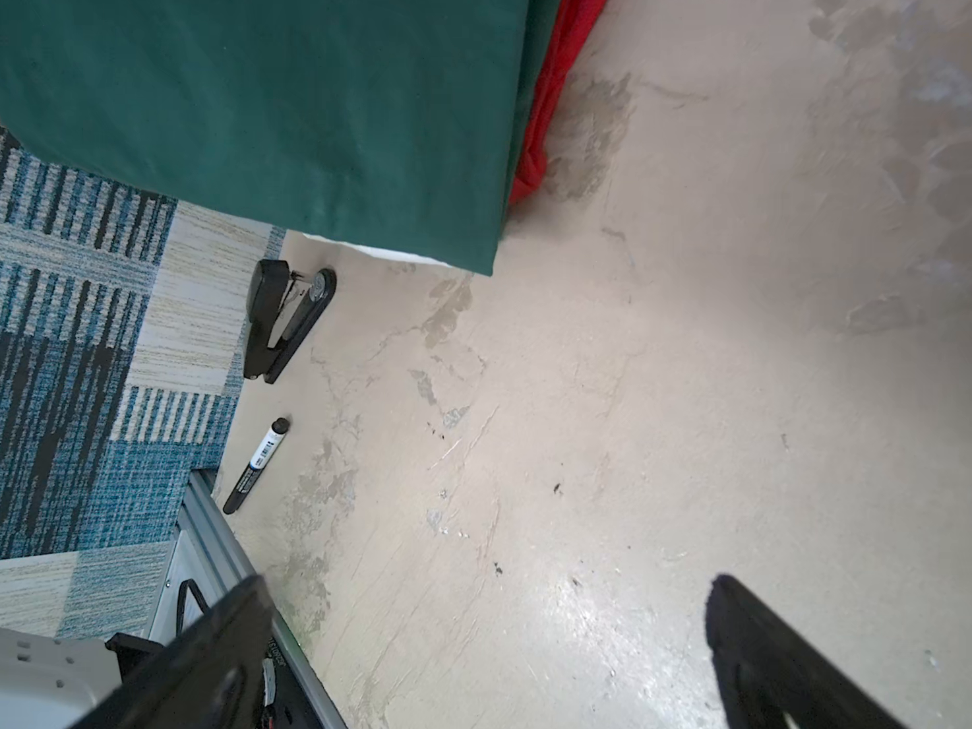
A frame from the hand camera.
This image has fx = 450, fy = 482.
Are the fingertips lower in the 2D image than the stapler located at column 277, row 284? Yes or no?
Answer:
yes
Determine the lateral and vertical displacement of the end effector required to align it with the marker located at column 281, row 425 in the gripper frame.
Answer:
left by 213 mm and down by 187 mm
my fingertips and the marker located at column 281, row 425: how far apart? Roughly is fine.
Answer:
433 mm
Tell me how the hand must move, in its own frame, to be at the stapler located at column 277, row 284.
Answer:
left by 199 mm, down by 51 mm and forward by 353 mm
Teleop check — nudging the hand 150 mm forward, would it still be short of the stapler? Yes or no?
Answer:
yes
